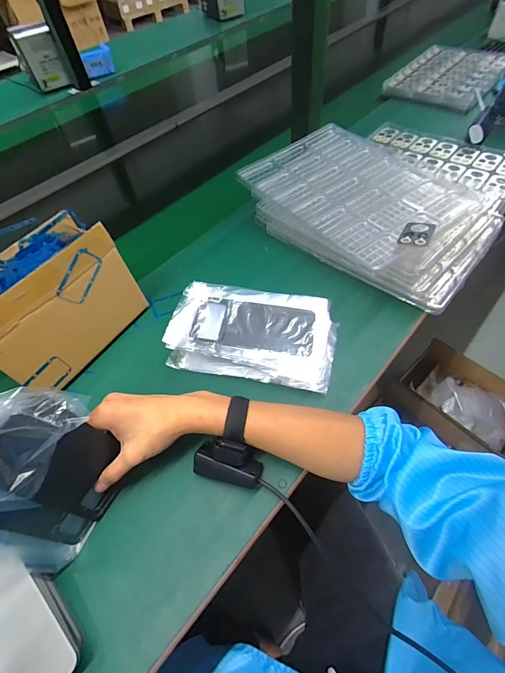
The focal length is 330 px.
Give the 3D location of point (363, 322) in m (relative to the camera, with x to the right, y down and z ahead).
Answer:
(0.160, -0.020, 0.485)

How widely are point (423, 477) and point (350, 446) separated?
0.066 metres

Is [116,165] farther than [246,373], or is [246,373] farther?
[116,165]

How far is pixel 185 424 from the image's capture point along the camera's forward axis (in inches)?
13.46

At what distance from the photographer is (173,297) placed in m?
0.532

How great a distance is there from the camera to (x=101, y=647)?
29.9cm

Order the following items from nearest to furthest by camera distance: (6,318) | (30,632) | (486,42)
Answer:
(30,632)
(6,318)
(486,42)

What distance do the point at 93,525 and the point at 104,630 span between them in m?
0.090

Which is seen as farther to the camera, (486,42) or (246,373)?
(486,42)

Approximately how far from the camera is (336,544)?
52.8 centimetres

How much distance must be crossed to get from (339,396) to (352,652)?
1.073 feet

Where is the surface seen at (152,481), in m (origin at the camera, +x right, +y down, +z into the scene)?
(-0.114, 0.165, 0.381)

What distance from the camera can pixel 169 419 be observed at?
339 millimetres

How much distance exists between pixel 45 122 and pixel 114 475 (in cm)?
128.9

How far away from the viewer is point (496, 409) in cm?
100.1

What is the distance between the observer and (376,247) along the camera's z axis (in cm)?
44.4

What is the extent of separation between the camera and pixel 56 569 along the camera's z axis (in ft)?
1.087

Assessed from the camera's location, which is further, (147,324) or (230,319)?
(147,324)

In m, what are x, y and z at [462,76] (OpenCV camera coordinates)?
(0.505, -0.626, 0.807)

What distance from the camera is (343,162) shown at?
1.864 feet

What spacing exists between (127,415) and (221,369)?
5.38 inches

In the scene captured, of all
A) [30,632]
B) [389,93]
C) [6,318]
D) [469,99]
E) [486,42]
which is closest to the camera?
[30,632]

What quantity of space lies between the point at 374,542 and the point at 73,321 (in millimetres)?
554
